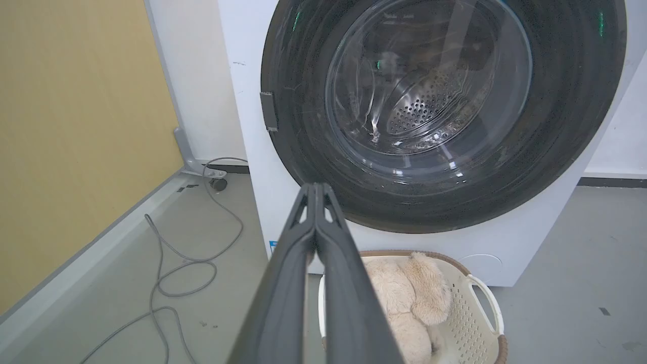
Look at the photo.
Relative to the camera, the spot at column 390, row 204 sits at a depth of 46.3 cm.
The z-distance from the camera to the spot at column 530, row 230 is 48.7 cm.
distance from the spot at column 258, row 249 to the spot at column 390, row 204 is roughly 48.1 cm
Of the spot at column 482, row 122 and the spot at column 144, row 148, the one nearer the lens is the spot at column 482, row 122.
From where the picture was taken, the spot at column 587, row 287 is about 59.1 cm away.
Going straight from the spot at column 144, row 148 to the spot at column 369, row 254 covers 85.5 cm.
